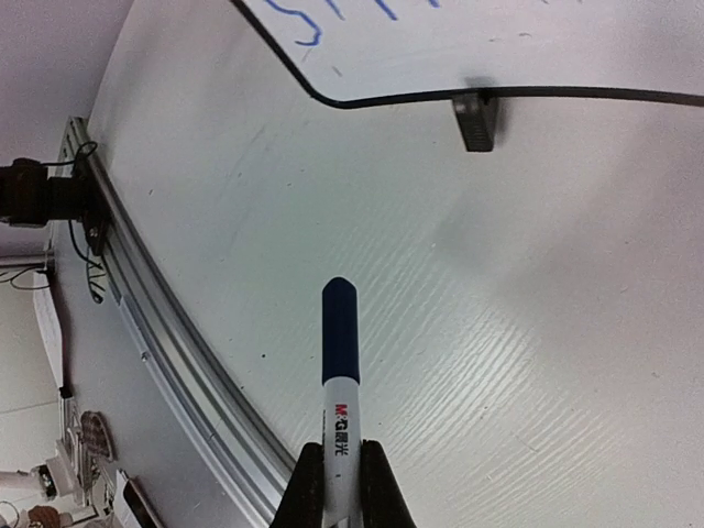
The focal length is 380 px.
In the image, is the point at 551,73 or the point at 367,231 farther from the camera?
the point at 367,231

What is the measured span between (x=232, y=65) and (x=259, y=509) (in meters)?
0.39

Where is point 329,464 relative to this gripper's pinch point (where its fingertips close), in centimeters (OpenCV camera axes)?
(-0.6, -0.4, -1.3)

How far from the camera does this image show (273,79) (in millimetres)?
260

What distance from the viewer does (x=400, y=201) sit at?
8.21 inches

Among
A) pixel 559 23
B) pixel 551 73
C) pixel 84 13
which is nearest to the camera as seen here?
pixel 559 23

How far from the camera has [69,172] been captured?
0.52 meters

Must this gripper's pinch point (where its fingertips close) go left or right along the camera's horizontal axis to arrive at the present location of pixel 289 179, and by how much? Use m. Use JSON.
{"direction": "left", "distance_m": 0.039}

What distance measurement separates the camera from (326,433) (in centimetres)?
9.0

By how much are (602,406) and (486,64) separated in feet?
0.55

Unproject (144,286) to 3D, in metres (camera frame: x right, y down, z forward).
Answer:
(-0.218, 0.023, 0.376)

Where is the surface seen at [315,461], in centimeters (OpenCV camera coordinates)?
(-0.7, 4.7, 8.2)

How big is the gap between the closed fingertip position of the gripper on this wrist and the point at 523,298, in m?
0.12

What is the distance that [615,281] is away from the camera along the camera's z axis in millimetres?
146

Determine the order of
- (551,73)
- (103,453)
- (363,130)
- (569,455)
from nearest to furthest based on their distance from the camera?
(551,73), (569,455), (363,130), (103,453)

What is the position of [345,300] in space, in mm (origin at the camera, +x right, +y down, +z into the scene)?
(1, 12, 122)

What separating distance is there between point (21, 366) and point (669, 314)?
1.90 m

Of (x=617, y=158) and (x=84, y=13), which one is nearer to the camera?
(x=617, y=158)

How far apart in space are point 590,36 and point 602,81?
2.2 centimetres

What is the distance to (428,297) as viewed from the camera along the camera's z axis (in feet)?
0.66

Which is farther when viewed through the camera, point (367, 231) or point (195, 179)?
point (195, 179)

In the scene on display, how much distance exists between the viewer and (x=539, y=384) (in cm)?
16.8

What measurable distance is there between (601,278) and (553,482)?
0.11m

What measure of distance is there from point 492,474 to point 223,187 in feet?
0.93

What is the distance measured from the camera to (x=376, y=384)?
0.22 metres

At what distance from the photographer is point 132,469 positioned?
0.47 m

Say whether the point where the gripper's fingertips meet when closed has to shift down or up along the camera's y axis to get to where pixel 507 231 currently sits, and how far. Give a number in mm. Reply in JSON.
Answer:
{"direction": "up", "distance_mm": 68}
